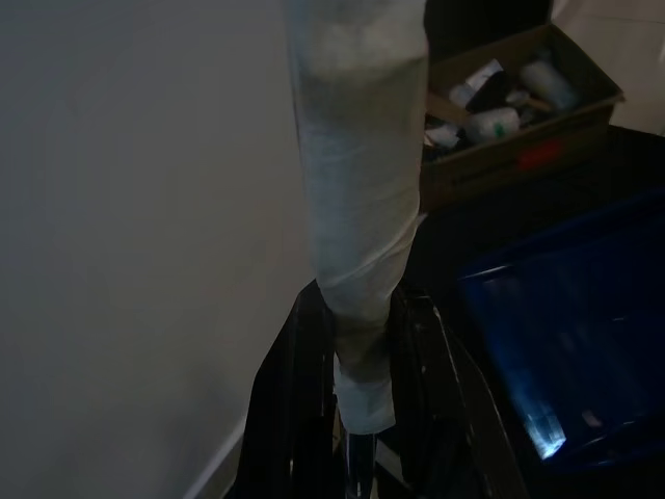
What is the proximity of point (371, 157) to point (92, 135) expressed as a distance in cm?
36.3

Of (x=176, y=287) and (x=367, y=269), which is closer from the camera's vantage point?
(x=367, y=269)

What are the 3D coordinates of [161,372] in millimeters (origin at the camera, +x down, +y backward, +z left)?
(156, -535, 223)

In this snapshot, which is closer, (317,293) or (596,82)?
(317,293)

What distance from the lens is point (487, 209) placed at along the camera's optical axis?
3.065ft

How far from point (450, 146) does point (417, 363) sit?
3.043ft

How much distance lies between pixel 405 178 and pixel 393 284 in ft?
0.072

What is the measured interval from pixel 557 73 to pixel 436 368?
1080 millimetres

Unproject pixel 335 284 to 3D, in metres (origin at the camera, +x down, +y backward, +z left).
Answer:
(0.006, -0.077, 0.000)

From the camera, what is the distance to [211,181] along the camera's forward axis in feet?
1.509

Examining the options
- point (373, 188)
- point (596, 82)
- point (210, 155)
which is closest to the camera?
point (373, 188)

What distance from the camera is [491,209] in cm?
93.1

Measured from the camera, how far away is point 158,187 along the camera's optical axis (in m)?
0.415

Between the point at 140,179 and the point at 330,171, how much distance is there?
15.18 inches

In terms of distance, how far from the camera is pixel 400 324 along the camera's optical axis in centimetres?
8.0

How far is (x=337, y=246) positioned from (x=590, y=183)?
1017 mm

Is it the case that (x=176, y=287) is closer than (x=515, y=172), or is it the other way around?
(x=176, y=287)

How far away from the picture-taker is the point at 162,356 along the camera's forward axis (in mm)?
523

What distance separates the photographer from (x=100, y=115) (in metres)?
0.344

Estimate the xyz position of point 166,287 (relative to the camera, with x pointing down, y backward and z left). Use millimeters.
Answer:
(41, -481, 194)

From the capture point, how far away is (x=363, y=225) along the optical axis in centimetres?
6.9

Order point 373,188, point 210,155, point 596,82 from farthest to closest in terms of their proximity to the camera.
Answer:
point 596,82 → point 210,155 → point 373,188

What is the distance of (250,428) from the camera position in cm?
6.7
